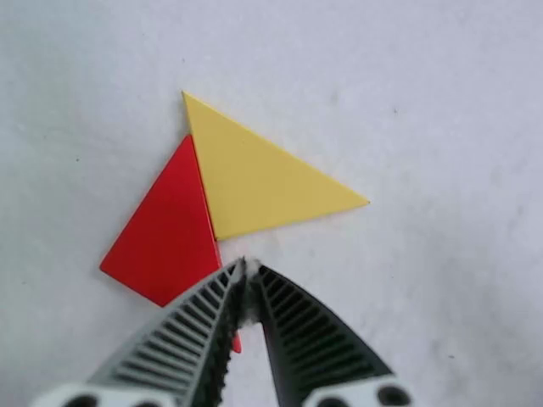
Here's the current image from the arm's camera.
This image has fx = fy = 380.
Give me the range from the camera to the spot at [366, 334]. 16.0 centimetres
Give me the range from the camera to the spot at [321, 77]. 16.6 centimetres
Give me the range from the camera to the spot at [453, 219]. 16.2 centimetres
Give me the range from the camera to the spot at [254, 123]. 16.4 centimetres
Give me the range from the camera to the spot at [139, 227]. 15.4 centimetres
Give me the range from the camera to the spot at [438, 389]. 15.9 centimetres
